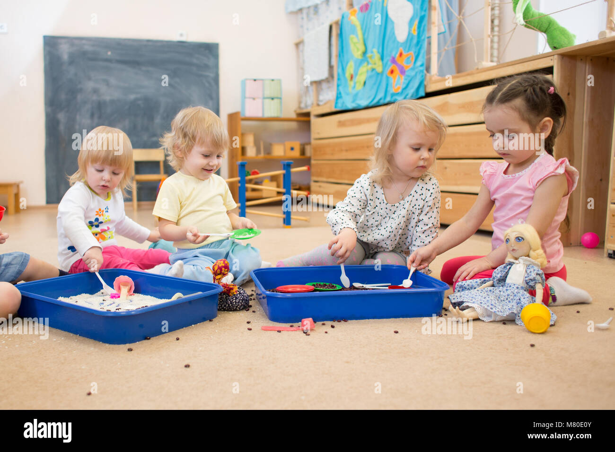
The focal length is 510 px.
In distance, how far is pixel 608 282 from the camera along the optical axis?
4.86 feet

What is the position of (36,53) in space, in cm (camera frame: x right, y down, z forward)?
(-220, -140, 412)

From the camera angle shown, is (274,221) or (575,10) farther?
(274,221)

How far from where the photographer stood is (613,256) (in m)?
1.88

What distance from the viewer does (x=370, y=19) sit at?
3365 mm

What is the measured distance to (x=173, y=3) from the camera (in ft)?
14.3

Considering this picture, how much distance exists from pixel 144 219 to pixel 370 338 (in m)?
2.58

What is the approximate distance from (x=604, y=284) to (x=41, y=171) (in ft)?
13.7

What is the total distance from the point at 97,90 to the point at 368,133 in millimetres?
2348

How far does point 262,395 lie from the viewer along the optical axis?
0.75 meters

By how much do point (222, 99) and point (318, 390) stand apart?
4146 millimetres

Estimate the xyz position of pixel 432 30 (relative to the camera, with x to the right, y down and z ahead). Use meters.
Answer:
(0.71, -1.11, 2.89)

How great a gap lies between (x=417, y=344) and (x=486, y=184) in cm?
66

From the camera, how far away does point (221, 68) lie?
14.9ft

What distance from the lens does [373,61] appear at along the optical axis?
11.1 ft

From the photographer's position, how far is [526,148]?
4.34 ft

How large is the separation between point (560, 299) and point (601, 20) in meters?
1.87

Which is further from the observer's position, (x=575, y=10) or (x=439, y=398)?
(x=575, y=10)

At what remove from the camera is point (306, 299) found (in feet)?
3.64

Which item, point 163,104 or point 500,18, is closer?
point 500,18

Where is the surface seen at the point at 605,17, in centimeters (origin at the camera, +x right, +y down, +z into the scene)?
(142, -99, 242)
